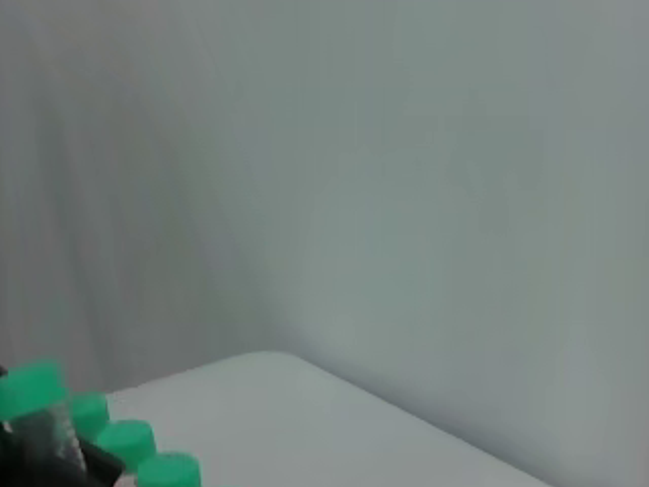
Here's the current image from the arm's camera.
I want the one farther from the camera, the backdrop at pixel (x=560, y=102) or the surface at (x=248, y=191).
The surface at (x=248, y=191)
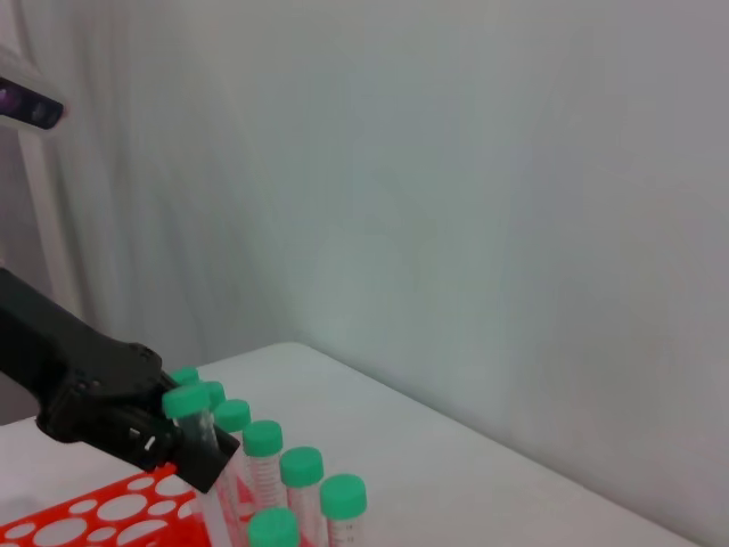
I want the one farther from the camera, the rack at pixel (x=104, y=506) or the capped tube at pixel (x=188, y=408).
The rack
